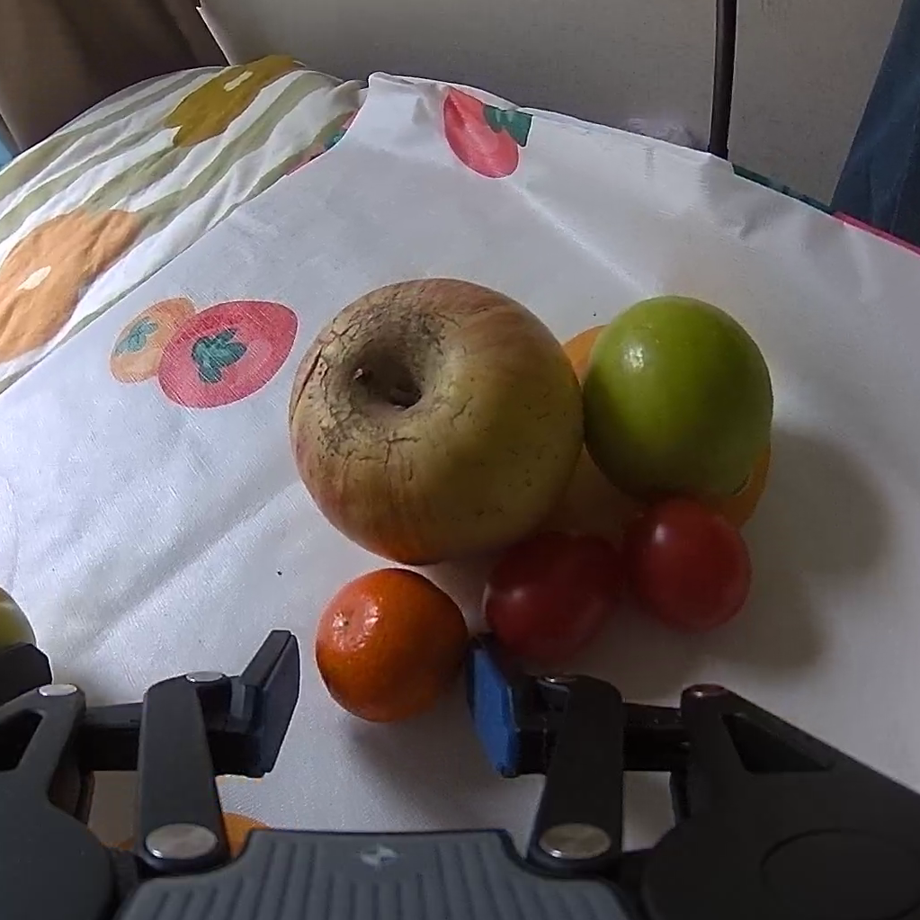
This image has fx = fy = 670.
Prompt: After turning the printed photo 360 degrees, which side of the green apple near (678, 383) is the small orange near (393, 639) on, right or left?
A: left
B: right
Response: A

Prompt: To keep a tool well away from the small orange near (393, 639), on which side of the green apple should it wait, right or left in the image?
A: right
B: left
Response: A

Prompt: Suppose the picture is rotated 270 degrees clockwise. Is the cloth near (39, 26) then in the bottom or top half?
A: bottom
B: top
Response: A

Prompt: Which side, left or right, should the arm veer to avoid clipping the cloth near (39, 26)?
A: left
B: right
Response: B

